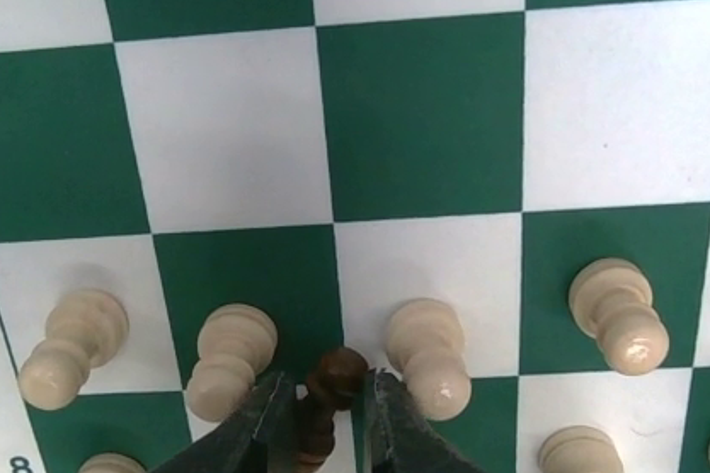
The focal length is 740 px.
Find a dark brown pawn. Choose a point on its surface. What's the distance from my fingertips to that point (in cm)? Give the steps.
Where the fingertips would meet: at (324, 389), depth ≈ 14.9 cm
Dark brown pawn: at (334, 380), depth ≈ 15.3 cm
Forward = object depth - fingertip depth = 15.3 - 14.9 = 0.4 cm
Right of the fingertips ≈ 0.2 cm
Down from the fingertips ≈ -0.1 cm
Straight-line distance = √(forward² + right² + down²) = √(0.4² + 0.2² + (-0.1)²) = 0.5 cm
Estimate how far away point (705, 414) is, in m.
0.162
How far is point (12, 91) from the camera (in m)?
0.138
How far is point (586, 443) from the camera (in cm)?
16.1
